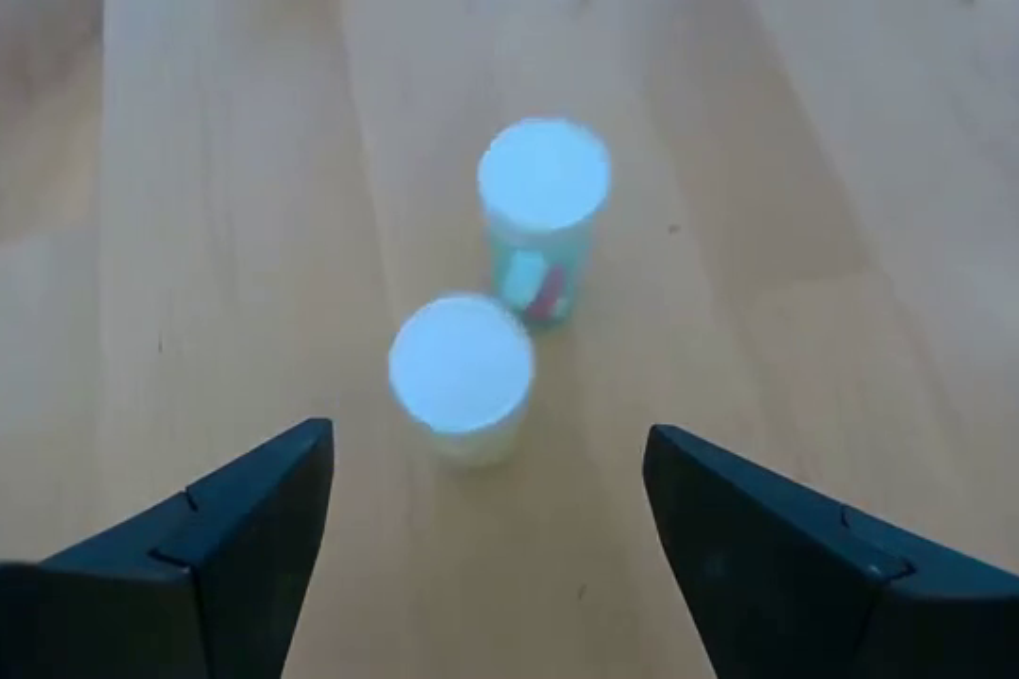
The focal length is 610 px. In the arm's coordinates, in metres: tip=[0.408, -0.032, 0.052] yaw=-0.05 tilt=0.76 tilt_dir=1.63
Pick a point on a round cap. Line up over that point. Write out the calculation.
Round cap: pixel (461, 355)
Where the gripper would land: (498, 501)
Error right in the picture ≈ -0.005 m
Error up in the picture ≈ 0.019 m
Picture right, in the arm's axes = (cos(yaw), sin(yaw)) = (cos(-0.05), sin(-0.05)) = (0.999, -0.050)
Picture up, in the arm's axes = (-sin(yaw), cos(yaw)) = (0.050, 0.999)
Move = error right × picture right + error up × picture up = -0.005 × (0.999, -0.050) + 0.019 × (0.050, 0.999) = (-0.004, 0.019) m
Goal = tip + move = (0.408, -0.032) + (-0.004, 0.019) = (0.404, -0.013) m
Length of the move = √((-0.004)² + 0.019²) = 0.019 m
Lined up to begin with (within 0.02 m)? 0.019 < 0.02, so yes
